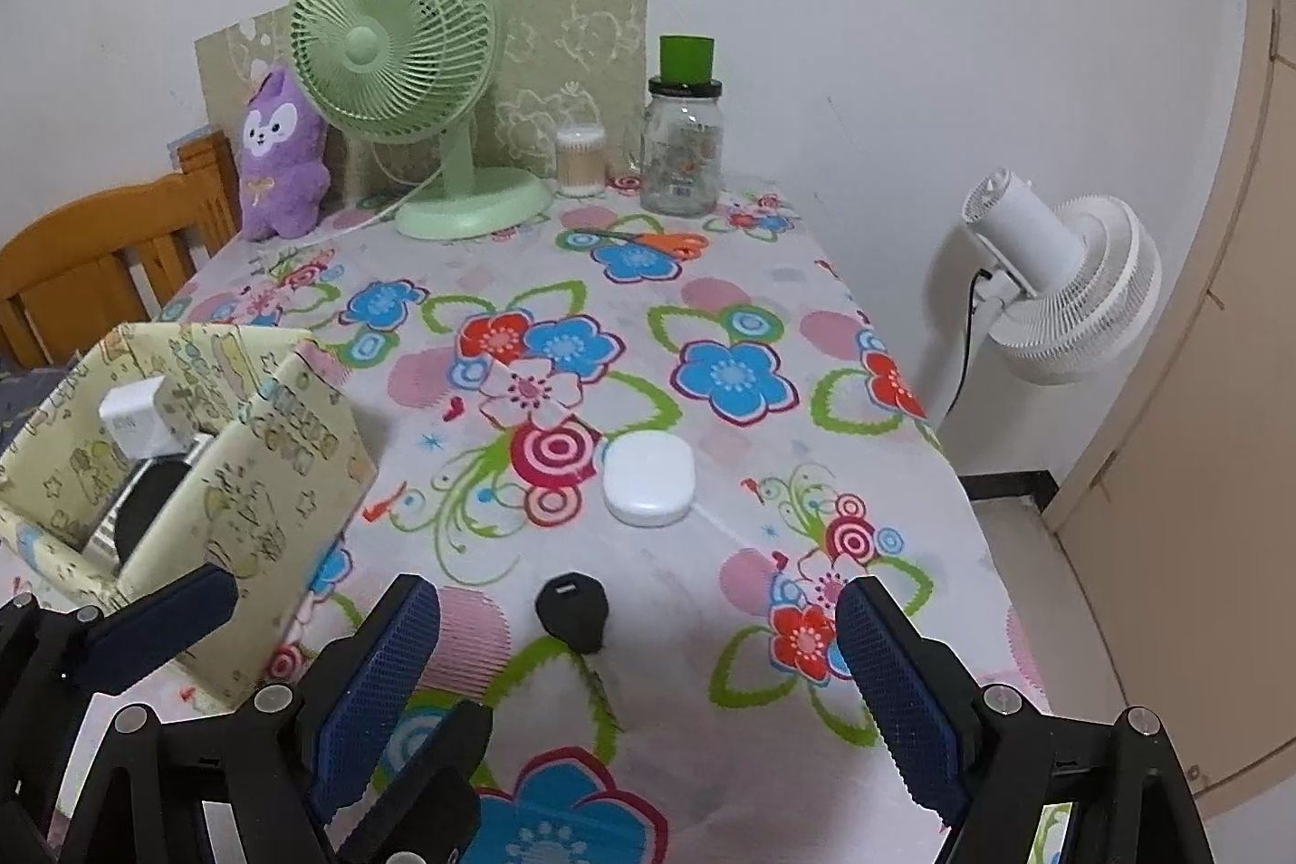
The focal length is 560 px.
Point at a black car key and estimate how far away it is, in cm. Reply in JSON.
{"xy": [573, 614], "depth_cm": 23.0}
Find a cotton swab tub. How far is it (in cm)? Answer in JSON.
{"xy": [580, 157], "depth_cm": 55.1}
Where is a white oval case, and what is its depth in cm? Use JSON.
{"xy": [648, 478], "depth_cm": 26.8}
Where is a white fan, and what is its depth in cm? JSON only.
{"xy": [1058, 283], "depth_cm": 52.2}
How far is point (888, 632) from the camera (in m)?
0.09
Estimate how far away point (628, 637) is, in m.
0.23
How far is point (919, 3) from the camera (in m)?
0.46
